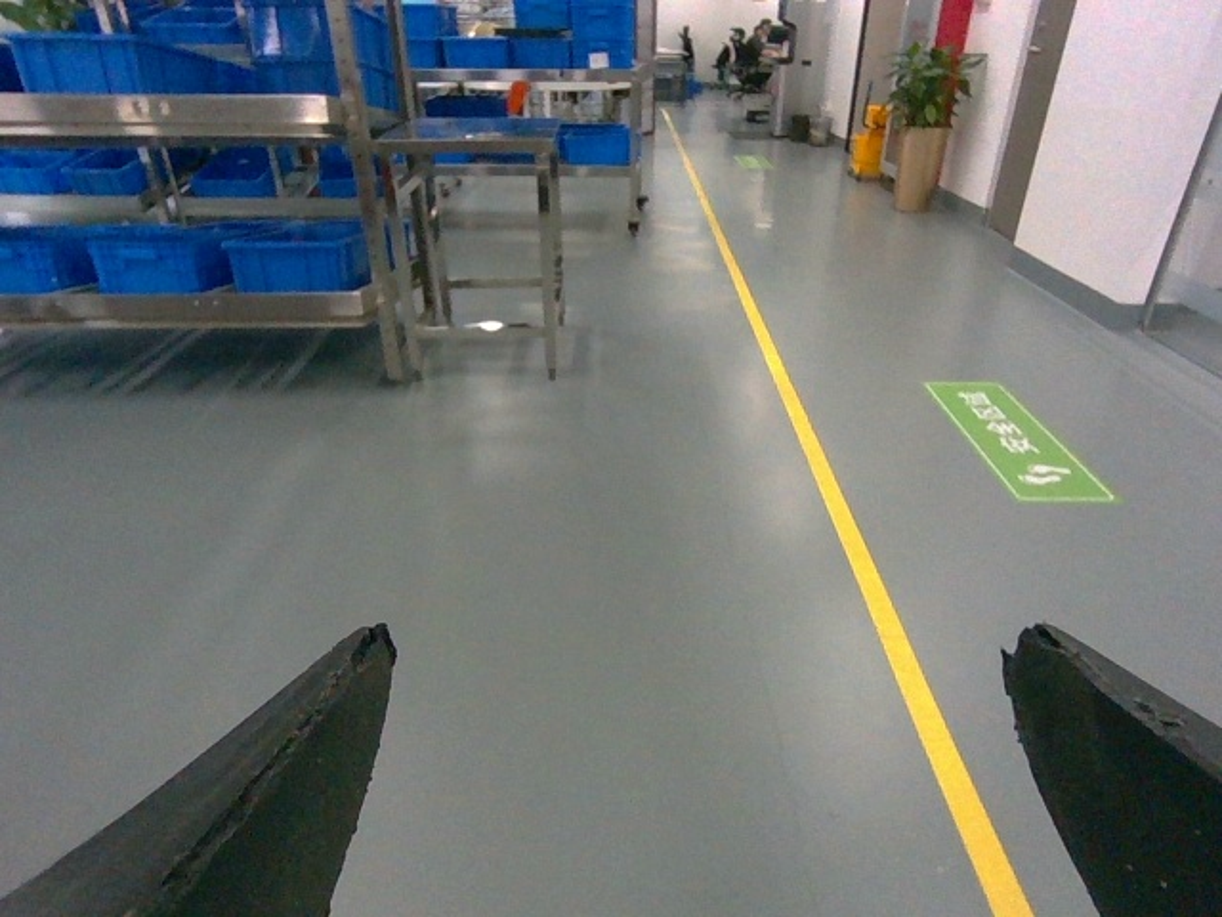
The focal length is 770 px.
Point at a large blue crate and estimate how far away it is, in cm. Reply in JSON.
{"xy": [302, 256], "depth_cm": 229.1}
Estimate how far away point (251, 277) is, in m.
2.319
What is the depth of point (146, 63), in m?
2.086
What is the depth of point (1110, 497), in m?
2.028
